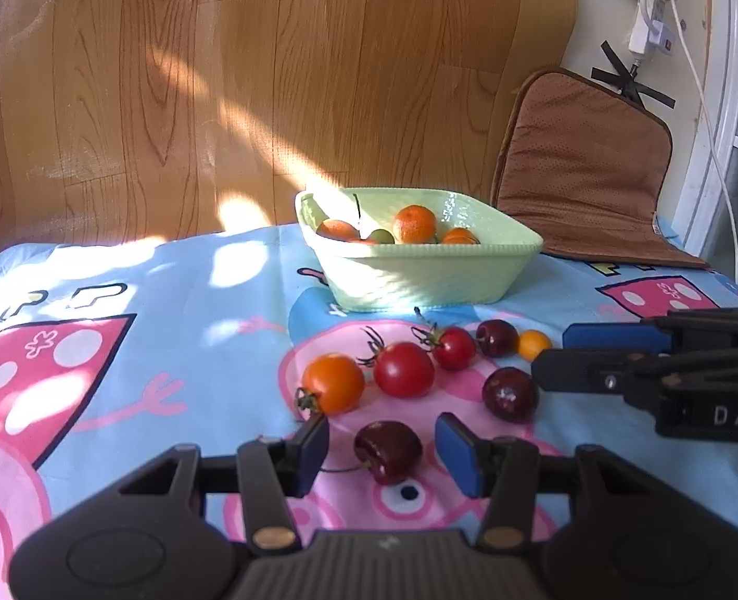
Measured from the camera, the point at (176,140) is 366 millimeters away.
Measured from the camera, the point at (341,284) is 249 millimeters away.
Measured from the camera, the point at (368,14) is 329 millimeters away.
